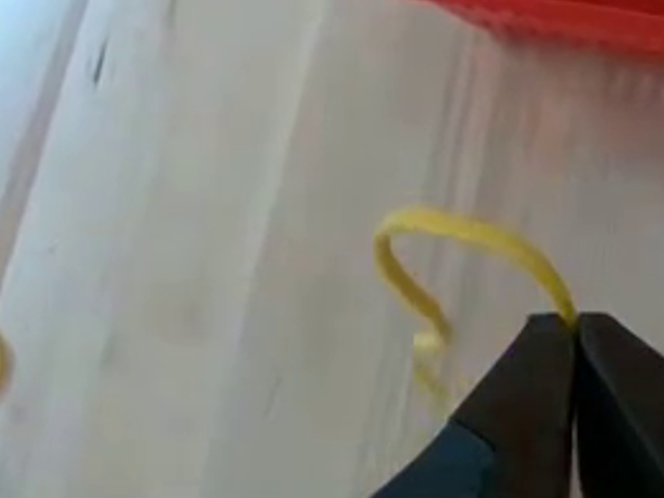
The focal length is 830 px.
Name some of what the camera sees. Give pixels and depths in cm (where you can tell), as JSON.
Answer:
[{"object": "desk", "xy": [190, 182], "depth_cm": 28.2}, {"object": "yellow band", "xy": [455, 266]}]

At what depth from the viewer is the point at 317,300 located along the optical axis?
26.0 cm

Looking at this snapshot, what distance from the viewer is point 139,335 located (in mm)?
281

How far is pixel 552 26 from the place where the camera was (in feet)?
0.648

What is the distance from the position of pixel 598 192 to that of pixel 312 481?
12.0 centimetres

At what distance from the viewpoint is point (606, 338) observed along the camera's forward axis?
0.300ft

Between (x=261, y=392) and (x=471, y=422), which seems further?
(x=261, y=392)

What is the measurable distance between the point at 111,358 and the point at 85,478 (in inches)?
1.48

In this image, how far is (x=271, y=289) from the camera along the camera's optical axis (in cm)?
26.6

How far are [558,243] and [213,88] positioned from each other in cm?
12.5

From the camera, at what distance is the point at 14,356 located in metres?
0.297

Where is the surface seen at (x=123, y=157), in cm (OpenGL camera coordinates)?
(-6.7, 3.1, -29.2)

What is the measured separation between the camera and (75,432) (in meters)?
0.285

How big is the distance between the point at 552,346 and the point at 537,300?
0.148 meters

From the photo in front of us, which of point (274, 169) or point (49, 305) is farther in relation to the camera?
point (49, 305)

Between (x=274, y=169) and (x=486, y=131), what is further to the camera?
(x=274, y=169)

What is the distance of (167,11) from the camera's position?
29.4 centimetres

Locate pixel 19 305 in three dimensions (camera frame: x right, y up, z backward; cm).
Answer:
(-10.0, -1.8, -29.9)
